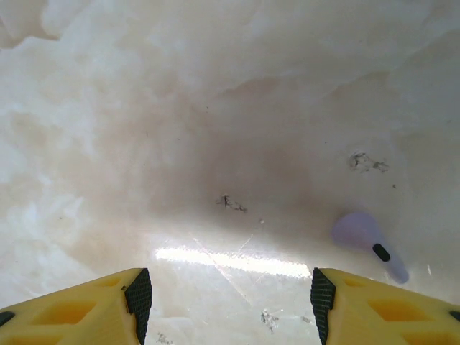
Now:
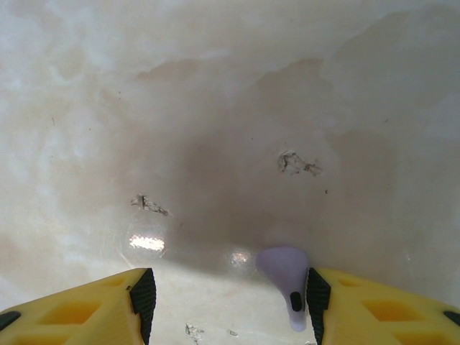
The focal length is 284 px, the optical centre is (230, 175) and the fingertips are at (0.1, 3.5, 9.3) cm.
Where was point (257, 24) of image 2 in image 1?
[330, 46]
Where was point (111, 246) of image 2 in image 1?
[196, 242]
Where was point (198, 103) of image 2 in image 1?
[278, 113]
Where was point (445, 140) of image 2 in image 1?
out of view
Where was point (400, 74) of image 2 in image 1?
out of view
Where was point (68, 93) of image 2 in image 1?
[161, 109]
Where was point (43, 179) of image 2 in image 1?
[135, 184]
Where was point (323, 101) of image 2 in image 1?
[389, 108]
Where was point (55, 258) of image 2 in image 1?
[142, 254]
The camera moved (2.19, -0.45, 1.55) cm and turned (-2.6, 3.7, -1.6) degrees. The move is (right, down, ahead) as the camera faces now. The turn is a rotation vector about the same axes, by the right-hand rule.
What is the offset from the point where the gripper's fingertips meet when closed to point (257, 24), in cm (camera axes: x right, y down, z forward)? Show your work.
Same point in image 1: (330, 46)
Lens distortion: small
Without the rotation = (330, 46) rotated by (2.6, -3.7, 1.6) degrees = (315, 36)
Disparity in x = 315 - 257 = 58 px
Pixels from centre = 315 - 230 = 85 px
Depth = (focal length * move right - pixels from centre * move ahead) / disparity = (284 * 2.19 - 85 * 1.55) / 58 = (621.96 - 131.75) / 58 = 490.21 / 58 = 8.5 cm
Right of the camera = (x - centre x) * depth / focal length = (257 - 230) * 8.5 / 284 = 0.8 cm
Down from the camera = (y - centre y) * depth / focal length = (24 - 175) * 8.5 / 284 = -4.5 cm
From the fingertips = (right, down, depth) - fingertips = (0.8, -4.5, 8.5) - (0.1, 3.5, 9.3) = (0.7, -8.0, -0.8) cm
If I closed now, would that point be between the fingertips? no
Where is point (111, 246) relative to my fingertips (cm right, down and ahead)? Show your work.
Same point in image 1: (196, 242)
Lens distortion: small
Without the rotation = (196, 242) rotated by (2.6, -3.7, 1.6) degrees = (176, 228)
Disparity in x = 176 - 111 = 65 px
Pixels from centre = 176 - 230 = -54 px
Depth = (focal length * move right - pixels from centre * move ahead) / disparity = (284 * 2.19 - (-54) * 1.55) / 65 = (621.96 - (-83.7)) / 65 = 705.66 / 65 = 10.9 cm
Right of the camera = (x - centre x) * depth / focal length = (111 - 230) * 10.9 / 284 = -4.6 cm
Down from the camera = (y - centre y) * depth / focal length = (246 - 175) * 10.9 / 284 = 2.7 cm
From the fingertips = (right, down, depth) - fingertips = (-4.6, 2.7, 10.9) - (0.1, 3.5, 9.3) = (-4.7, -0.8, 1.6) cm
If I closed now, would that point be between the fingertips? no
